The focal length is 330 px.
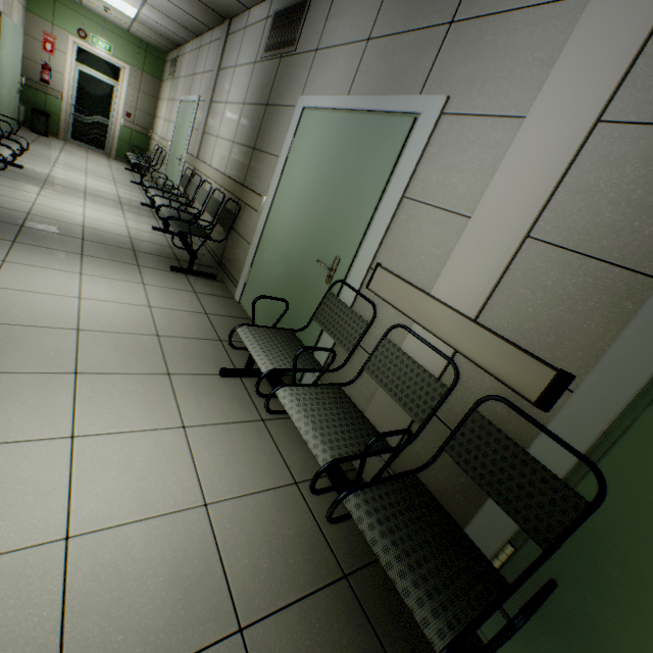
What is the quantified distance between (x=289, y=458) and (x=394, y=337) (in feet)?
3.18

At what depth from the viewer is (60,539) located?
3.85ft

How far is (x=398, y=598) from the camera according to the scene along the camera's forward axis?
1.47 meters

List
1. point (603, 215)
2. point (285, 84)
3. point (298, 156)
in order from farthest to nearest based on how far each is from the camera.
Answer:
point (285, 84) > point (298, 156) > point (603, 215)

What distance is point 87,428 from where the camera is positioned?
1.61 meters

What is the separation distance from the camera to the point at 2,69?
598 cm

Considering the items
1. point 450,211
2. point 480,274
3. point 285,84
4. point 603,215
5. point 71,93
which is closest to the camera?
point 603,215

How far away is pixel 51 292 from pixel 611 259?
3.44m

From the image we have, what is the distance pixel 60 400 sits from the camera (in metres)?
1.69

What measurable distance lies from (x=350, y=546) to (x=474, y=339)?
1180mm

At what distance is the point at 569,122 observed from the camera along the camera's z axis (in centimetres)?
137

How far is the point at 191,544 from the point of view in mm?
1328

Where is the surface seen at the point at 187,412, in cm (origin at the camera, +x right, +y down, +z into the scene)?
(-83, 52, 196)

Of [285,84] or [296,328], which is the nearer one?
[296,328]

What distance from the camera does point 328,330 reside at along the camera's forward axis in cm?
236

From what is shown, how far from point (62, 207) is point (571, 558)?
5.91m

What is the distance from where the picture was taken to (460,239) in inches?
67.1

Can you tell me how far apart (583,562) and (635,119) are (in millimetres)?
1664

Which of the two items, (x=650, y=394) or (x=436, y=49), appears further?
(x=436, y=49)

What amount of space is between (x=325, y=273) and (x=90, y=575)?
208 centimetres

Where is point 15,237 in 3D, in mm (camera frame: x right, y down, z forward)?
(-2920, -839, 3068)

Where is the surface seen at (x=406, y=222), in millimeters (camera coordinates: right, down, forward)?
(498, -644, 2029)
